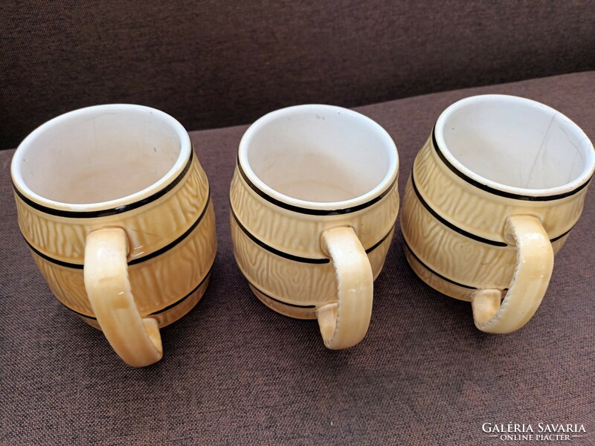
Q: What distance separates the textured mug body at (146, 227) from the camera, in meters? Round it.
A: 0.36m
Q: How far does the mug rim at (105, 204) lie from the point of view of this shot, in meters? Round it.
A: 0.35m
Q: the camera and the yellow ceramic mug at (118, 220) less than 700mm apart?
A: Yes
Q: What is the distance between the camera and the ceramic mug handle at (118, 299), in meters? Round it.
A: 0.34m
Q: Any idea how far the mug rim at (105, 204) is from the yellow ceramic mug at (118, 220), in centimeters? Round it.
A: 1cm
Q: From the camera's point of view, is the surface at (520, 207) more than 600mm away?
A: No
